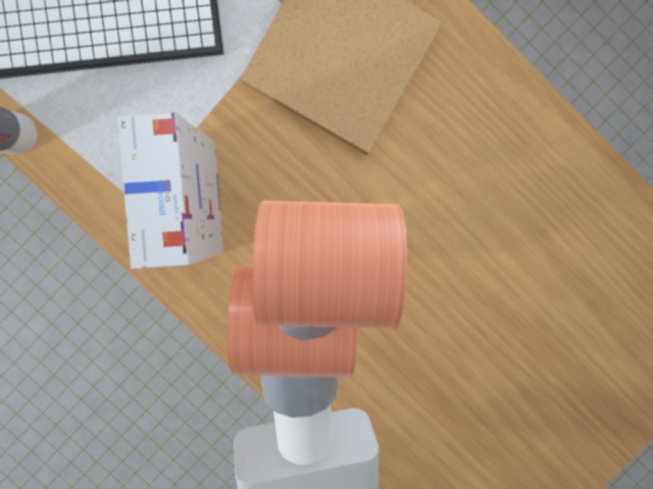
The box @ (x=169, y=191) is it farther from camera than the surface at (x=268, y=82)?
Nope
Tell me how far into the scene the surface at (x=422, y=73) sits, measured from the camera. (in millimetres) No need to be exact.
707mm or so.
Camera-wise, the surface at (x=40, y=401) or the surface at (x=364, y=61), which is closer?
The surface at (x=364, y=61), I think.
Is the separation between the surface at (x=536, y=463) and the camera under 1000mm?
Yep
